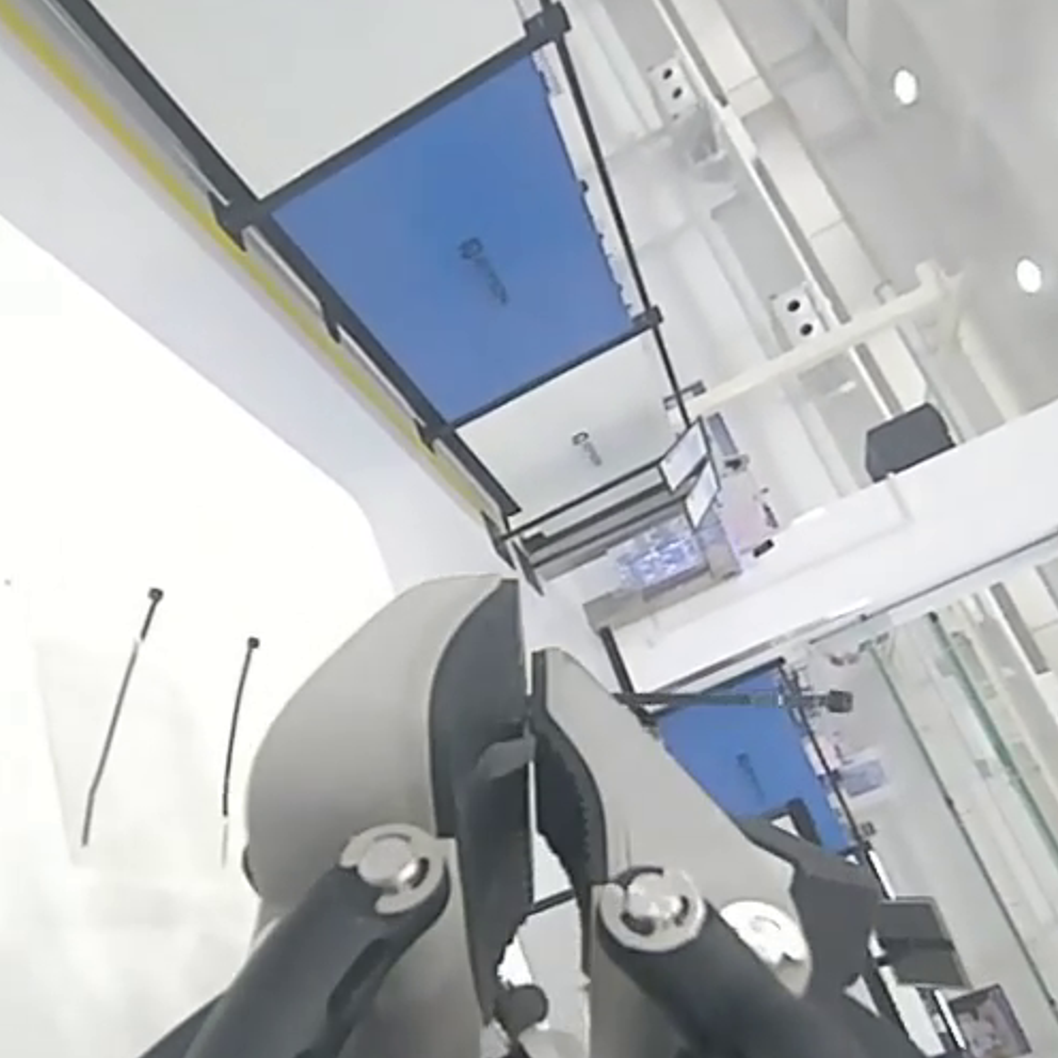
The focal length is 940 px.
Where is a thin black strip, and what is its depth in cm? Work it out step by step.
Location: (544, 28)
Edges: (277, 208), (564, 18)
Size in the image = √((564 − 277)² + (208 − 18)²) = 344 px
Real size ≈ 80.0 cm
Depth = focal length × real size / size in the image = 940 × 80.0 / 344 = 218.6 cm
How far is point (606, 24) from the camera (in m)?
4.540
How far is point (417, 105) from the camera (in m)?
2.210
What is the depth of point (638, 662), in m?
3.511
